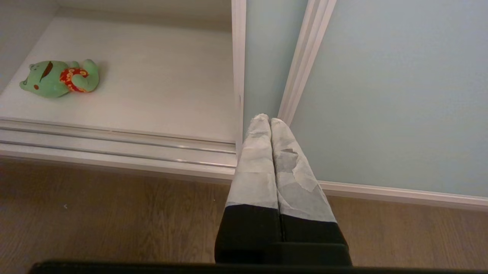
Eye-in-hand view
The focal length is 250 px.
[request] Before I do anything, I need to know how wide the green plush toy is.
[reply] about 0.097 m
